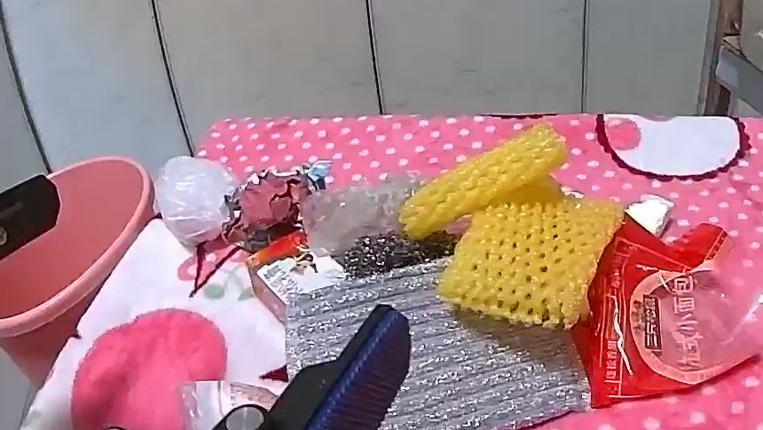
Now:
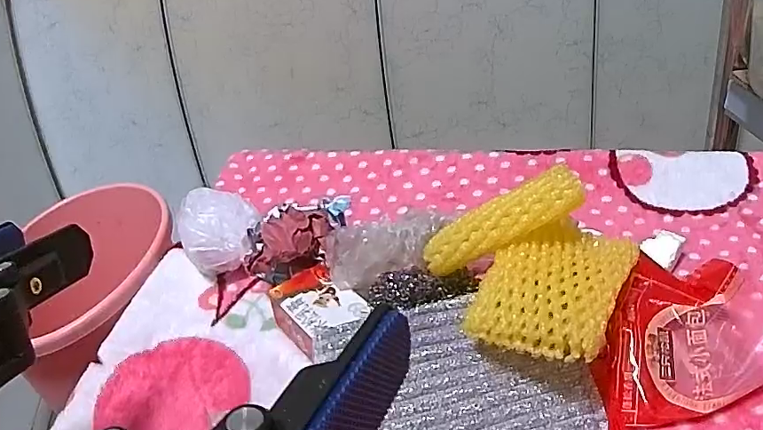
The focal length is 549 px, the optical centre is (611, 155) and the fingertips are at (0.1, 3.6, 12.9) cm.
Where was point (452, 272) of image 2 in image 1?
[428, 235]
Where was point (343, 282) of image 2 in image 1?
[321, 248]
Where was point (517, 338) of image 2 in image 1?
[493, 302]
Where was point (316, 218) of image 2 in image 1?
[294, 183]
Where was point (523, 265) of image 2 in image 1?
[501, 226]
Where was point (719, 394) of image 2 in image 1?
[708, 364]
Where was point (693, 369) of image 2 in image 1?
[680, 337]
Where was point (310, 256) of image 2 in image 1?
[288, 222]
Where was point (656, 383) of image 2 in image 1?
[641, 352]
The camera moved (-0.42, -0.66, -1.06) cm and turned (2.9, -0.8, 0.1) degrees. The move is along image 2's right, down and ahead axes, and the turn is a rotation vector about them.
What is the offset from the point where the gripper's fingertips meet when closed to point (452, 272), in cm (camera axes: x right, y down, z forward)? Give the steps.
In image 1: (428, 235)
Lens distortion: small
Without the rotation = (428, 235) rotated by (-2.9, 0.8, -0.1) degrees = (435, 263)
Parallax in x = 435 − 452 = -17 px
Pixels from centre = 435 − 611 = -176 px
Depth = (focal length × move right − pixels from centre × move ahead) / parallax = (549 × (-0.42) − (-176) × (-1.06)) / (-17) = (-230.58 − 186.56) / (-17) = -417.14 / (-17) = 24.5 cm
Right of the camera ≈ -7.5 cm
Down from the camera ≈ 5.5 cm
Offset = (right, down, depth) − fingertips = (-7.5, 5.5, 24.5) − (0.1, 3.6, 12.9) = (-7.6, 1.9, 11.6) cm
Would the fingertips close on that exact spot? no
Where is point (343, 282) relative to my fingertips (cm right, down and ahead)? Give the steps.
In image 1: (321, 248)
Lens distortion: too large to triangulate
Depth by eye ≈ 27.2 cm
Right of the camera ≈ -14.8 cm
Down from the camera ≈ 7.0 cm
Offset = (right, down, depth) − fingertips = (-14.8, 7.0, 27.2) − (0.1, 3.6, 12.9) = (-14.9, 3.4, 14.3) cm
Would the fingertips close on that exact spot? no
